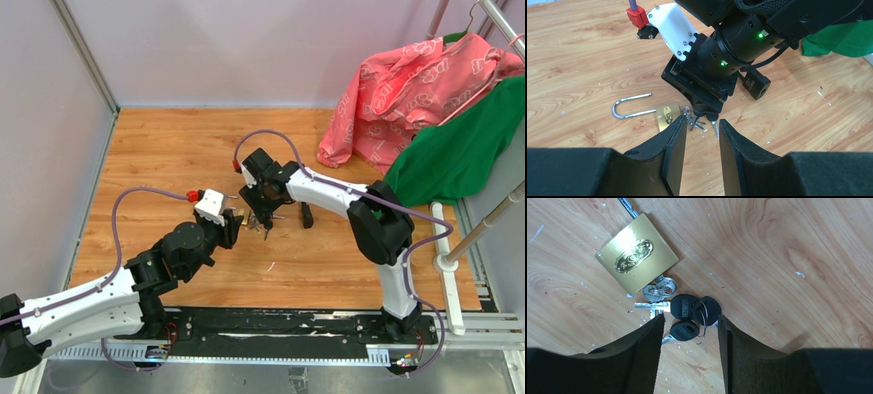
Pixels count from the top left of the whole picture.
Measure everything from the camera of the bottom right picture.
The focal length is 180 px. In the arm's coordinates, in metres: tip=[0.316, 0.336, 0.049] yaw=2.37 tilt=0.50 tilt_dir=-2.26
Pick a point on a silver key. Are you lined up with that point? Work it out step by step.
Silver key: pixel (658, 286)
Spot straight below the gripper: (693, 308)
Offset right in the picture: about -0.030 m
Offset up in the picture: about 0.021 m
Picture right, in the arm's axes = (cos(yaw), sin(yaw)) = (cos(2.37), sin(2.37)) = (-0.717, 0.697)
Picture up, in the arm's axes = (-sin(yaw), cos(yaw)) = (-0.697, -0.717)
Move = offset right * picture right + offset up * picture up = -0.030 * (-0.717, 0.697) + 0.021 * (-0.697, -0.717) = (0.007, -0.036) m
Target = tip + move = (0.316, 0.336) + (0.007, -0.036) = (0.323, 0.300) m
Length of the move = sqrt(0.007^2 + (-0.036)^2) = 0.037 m
Lined up (within 0.02 m)? 0.037 >= 0.02, so no
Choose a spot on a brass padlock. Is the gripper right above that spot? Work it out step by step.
Brass padlock: pixel (636, 259)
Spot straight below the gripper: (693, 308)
Offset right in the picture: about -0.045 m
Offset up in the picture: about 0.047 m
Picture right, in the arm's axes = (cos(yaw), sin(yaw)) = (cos(2.37), sin(2.37)) = (-0.717, 0.697)
Picture up, in the arm's axes = (-sin(yaw), cos(yaw)) = (-0.697, -0.717)
Move = offset right * picture right + offset up * picture up = -0.045 * (-0.717, 0.697) + 0.047 * (-0.697, -0.717) = (0.000, -0.065) m
Target = tip + move = (0.316, 0.336) + (0.000, -0.065) = (0.316, 0.271) m
Length of the move = sqrt(0.000^2 + (-0.065)^2) = 0.065 m
Lined up (within 0.02 m)? 0.065 >= 0.02, so no
